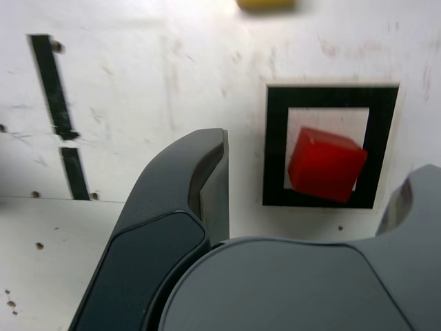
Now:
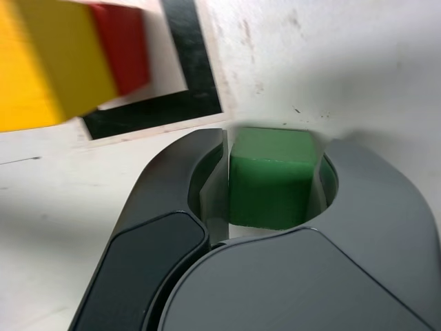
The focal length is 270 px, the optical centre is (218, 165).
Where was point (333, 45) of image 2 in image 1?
out of view
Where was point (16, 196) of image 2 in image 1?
hidden
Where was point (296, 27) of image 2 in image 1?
out of view
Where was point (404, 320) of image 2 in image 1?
on the gripper
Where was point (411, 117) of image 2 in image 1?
out of view
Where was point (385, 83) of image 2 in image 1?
out of view
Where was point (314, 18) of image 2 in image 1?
out of view
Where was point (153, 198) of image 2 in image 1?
on the gripper
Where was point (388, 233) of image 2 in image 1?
out of view
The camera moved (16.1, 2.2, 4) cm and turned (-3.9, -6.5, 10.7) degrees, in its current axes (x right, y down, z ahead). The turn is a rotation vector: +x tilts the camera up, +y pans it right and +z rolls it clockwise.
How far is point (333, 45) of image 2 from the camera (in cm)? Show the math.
Same point in image 1: out of view, so can't triangulate
Estimated depth ≈ 12.7 cm
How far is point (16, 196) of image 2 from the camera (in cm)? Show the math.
Same point in image 1: hidden, so can't triangulate
Estimated depth ≈ 21.4 cm
